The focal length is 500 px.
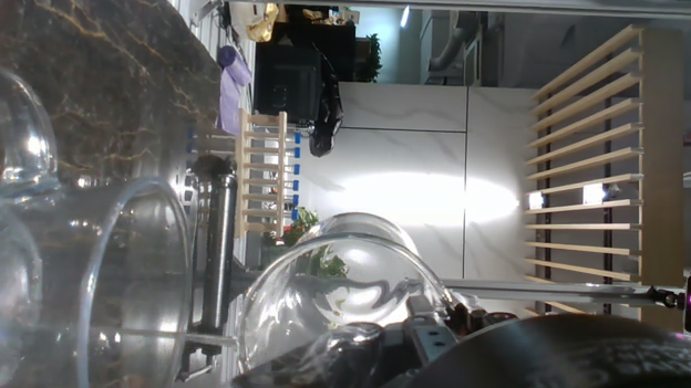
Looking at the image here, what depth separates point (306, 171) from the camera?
161.93 inches

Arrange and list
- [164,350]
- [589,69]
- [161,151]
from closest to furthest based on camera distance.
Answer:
[164,350], [161,151], [589,69]

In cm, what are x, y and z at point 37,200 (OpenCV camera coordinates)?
(-9.4, 0.2, 15.5)

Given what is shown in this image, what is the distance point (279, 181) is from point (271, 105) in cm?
251.8

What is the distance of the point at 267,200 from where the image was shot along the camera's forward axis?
38.27 inches

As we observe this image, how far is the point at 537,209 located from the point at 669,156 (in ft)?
4.161

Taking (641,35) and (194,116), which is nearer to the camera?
(194,116)

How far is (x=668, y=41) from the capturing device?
2801 millimetres

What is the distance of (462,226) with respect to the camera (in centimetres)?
405.2

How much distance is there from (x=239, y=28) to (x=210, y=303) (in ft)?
1.445

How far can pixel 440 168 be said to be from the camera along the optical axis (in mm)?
4104

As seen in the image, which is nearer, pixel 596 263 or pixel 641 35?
pixel 641 35

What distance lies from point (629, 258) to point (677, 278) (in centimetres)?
24.7

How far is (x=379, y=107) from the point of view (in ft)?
13.732

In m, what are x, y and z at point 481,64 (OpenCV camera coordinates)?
(1.213, -1.158, 4.476)

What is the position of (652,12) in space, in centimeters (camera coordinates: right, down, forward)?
(42.0, -24.8, 68.0)

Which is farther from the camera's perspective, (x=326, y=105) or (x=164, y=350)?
(x=326, y=105)

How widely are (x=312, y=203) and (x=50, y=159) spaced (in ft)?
12.840

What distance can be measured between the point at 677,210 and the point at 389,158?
2.064m

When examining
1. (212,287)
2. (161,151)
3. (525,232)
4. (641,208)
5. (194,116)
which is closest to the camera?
(161,151)

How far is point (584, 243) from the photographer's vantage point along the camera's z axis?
10.752 ft

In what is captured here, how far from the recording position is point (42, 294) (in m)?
0.134

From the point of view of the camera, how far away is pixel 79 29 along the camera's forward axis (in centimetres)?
36.6
